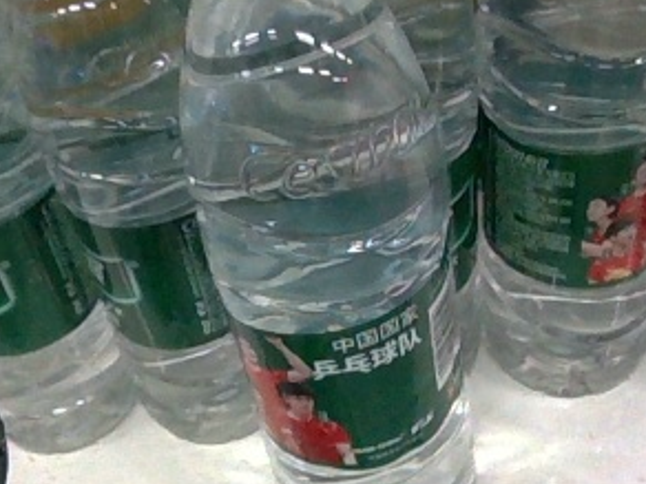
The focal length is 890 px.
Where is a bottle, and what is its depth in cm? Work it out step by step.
Position in the image: (317, 166)
Edge pixels: (201, 217), (442, 169)
Span in the image = √((442 − 201)² + (217 − 169)²) = 246 px
Real span ≈ 5.6 cm
Distance = focal length × real span ÷ span in the image = 890 × 5.6 ÷ 246 = 20.3 cm
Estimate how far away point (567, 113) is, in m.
0.25
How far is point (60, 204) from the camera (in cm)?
28.3
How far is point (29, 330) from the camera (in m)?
0.29
